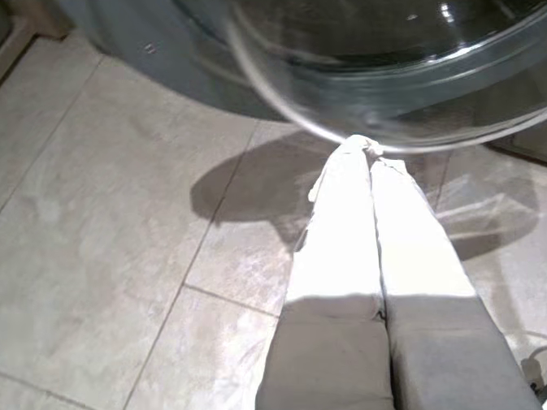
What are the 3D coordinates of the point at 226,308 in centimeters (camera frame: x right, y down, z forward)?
(-6.8, 15.5, 80.6)

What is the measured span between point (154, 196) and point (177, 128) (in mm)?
134

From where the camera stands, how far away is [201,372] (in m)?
0.769

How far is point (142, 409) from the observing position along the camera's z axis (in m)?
0.755

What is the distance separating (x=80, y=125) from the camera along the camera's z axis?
97.0 cm

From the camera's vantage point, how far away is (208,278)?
0.828m

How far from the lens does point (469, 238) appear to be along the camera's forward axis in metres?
0.819

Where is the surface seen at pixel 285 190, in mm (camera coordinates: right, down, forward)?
(23, -24, 882)

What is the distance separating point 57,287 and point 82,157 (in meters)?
0.230

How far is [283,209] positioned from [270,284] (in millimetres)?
127

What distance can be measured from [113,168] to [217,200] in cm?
19.3

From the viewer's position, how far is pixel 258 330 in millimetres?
787

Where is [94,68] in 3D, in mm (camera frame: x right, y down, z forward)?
(-333, -257, 1023)

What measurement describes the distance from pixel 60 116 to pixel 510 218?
80.1cm

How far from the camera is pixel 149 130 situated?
0.954m

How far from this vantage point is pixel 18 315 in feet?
2.723

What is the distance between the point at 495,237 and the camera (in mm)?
815

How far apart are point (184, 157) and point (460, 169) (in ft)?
1.548
